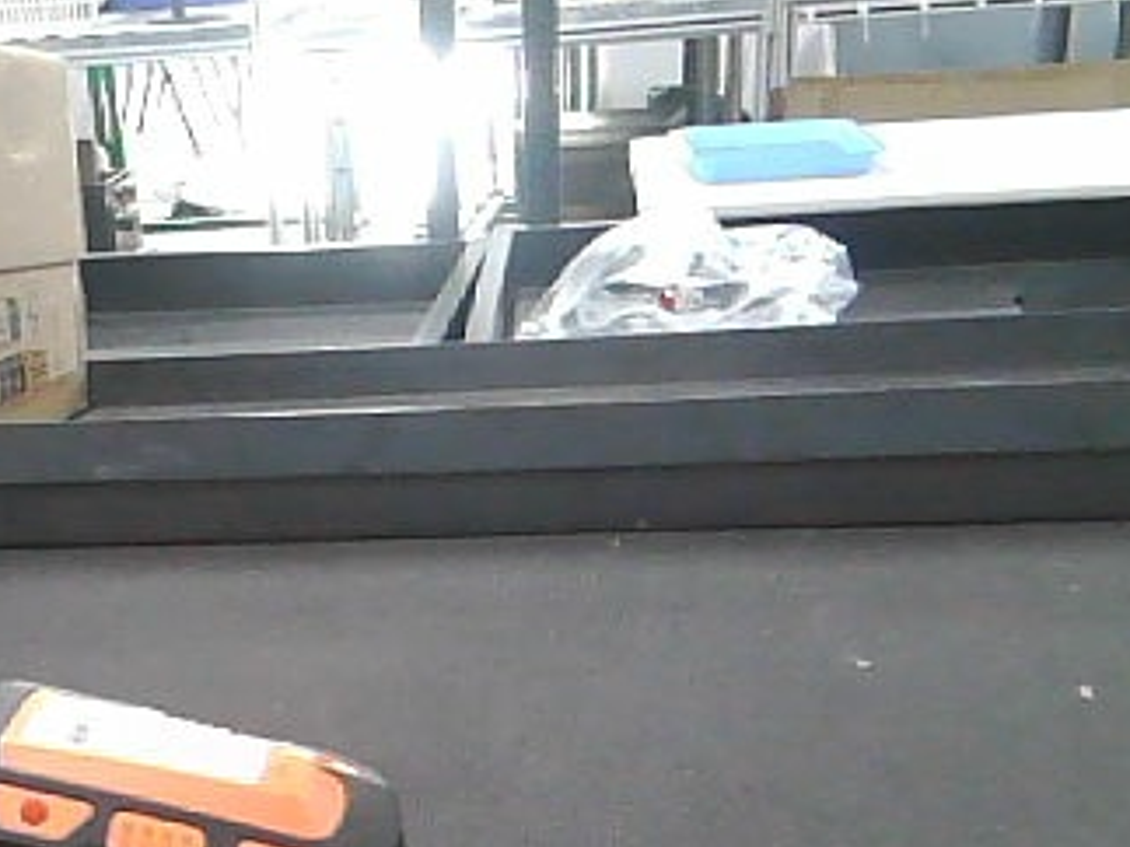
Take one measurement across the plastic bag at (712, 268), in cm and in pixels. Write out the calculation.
True size: about 27.3 cm
Edge pixels: (562, 276), (848, 261)
Size in pixels = sqrt((848 - 562)^2 + (276 - 261)^2) = 286 px
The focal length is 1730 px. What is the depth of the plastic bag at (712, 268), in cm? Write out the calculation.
Depth = focal length * true size / size in pixels = 1730 * 27.3 / 286 = 165.1 cm
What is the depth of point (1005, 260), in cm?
191.2
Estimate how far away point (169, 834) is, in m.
0.381
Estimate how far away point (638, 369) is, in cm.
119.7
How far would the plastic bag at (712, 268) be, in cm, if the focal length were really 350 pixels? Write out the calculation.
Depth = focal length * true size / size in pixels = 350 * 27.3 / 286 = 33.4 cm
